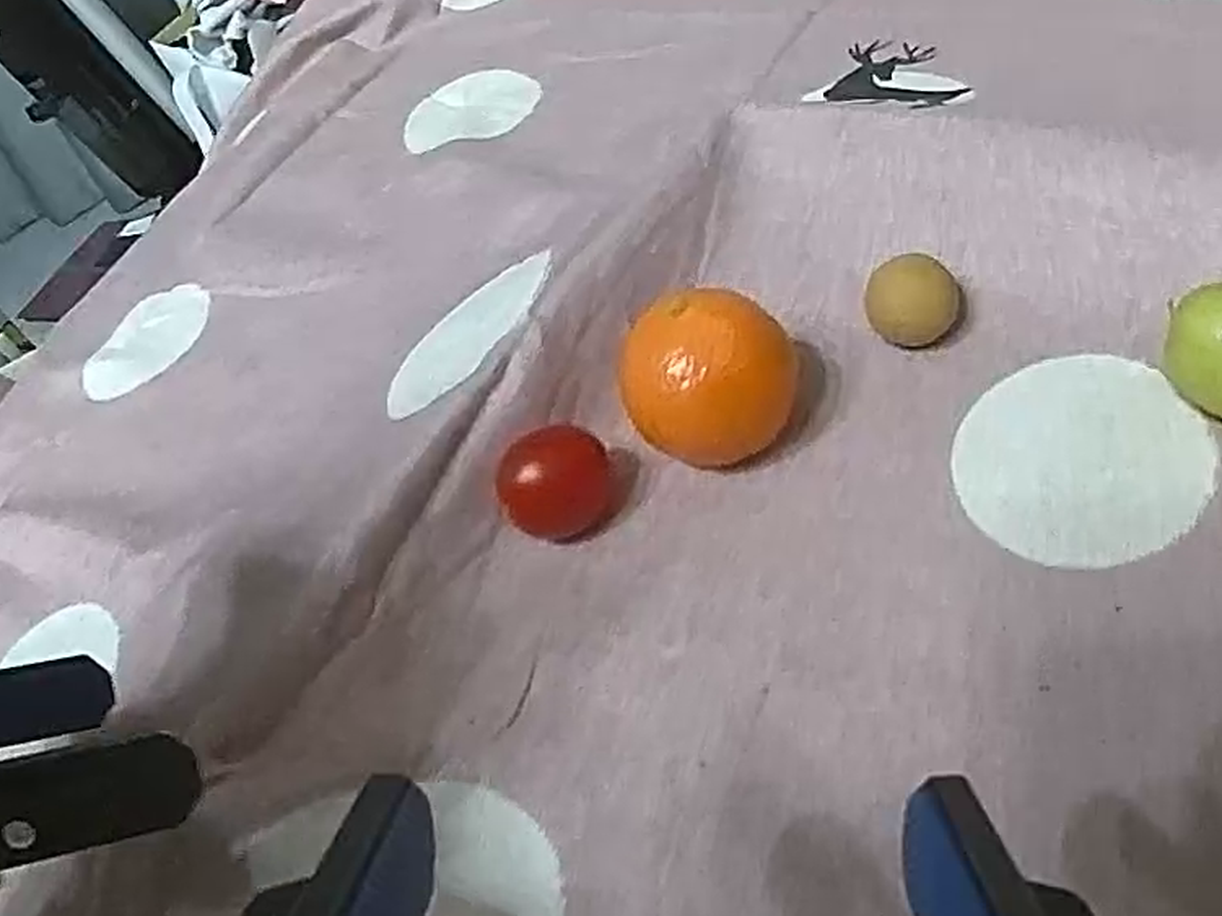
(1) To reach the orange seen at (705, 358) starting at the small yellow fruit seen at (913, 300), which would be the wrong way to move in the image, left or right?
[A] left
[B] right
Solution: B
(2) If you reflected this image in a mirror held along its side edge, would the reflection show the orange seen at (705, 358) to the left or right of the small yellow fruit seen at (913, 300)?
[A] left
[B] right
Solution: B
